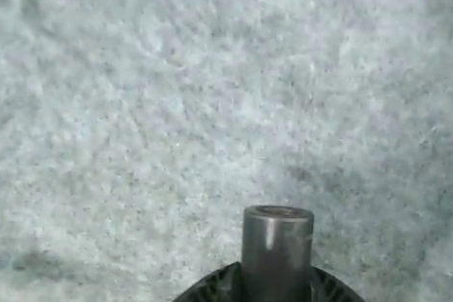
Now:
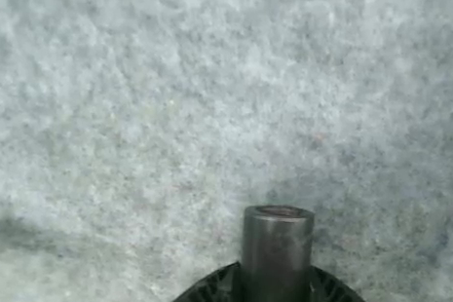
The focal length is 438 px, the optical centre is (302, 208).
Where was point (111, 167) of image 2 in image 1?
[125, 202]
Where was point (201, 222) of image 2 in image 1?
[204, 248]
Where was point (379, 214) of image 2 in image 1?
[363, 235]
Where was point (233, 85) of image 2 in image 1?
[230, 127]
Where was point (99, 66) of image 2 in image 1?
[115, 117]
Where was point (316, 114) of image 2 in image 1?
[302, 149]
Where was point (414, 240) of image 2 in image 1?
[396, 256]
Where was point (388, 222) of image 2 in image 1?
[371, 242]
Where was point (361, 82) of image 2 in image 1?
[341, 120]
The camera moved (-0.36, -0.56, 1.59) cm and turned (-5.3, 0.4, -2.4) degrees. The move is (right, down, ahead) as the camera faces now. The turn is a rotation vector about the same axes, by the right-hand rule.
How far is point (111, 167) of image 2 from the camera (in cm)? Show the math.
Match in image 1: (125, 202)
Lens distortion: small
Without the rotation = (125, 202) rotated by (5.3, -0.4, 2.4) degrees = (122, 154)
Parallax in y = 154 - 167 = -13 px
Pixels from centre = 154 - 208 = -54 px
Depth = (focal length × move down - pixels from centre × move ahead) / parallax = (438 × (-0.56) - (-54) × 1.59) / (-13) = (-245.28 - (-85.86)) / (-13) = -159.42 / (-13) = 12.3 cm
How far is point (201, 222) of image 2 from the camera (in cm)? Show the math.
Match in image 1: (204, 248)
Lens distortion: small
Without the rotation = (204, 248) rotated by (5.3, -0.4, 2.4) degrees = (200, 203)
Parallax in y = 203 - 222 = -19 px
Pixels from centre = 203 - 208 = -5 px
Depth = (focal length × move down - pixels from centre × move ahead) / parallax = (438 × (-0.56) - (-5) × 1.59) / (-19) = (-245.28 - (-7.95)) / (-19) = -237.33 / (-19) = 12.5 cm
